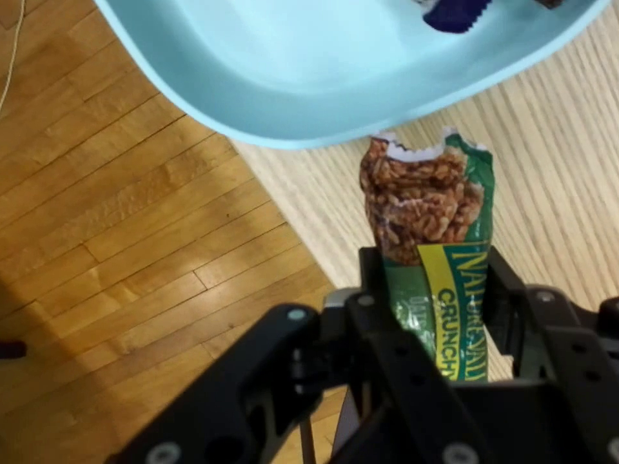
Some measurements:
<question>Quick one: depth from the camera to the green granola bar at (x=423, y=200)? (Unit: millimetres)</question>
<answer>140</answer>
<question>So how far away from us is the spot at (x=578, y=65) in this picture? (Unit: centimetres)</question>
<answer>18.6</answer>
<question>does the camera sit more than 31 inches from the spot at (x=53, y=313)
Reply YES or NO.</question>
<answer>YES</answer>
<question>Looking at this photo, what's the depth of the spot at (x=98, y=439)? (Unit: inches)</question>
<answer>58.5</answer>
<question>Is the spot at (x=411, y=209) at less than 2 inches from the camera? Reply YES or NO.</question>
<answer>NO</answer>
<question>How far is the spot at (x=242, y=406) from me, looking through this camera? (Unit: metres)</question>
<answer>0.091</answer>
